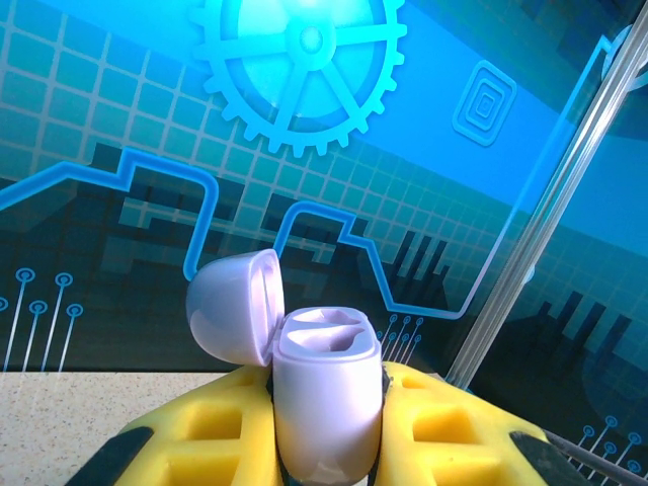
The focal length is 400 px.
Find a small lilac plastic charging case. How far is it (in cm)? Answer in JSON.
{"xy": [325, 390], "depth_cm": 6.3}
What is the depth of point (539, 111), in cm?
71.8
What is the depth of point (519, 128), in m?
0.712
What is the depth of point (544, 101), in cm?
71.4
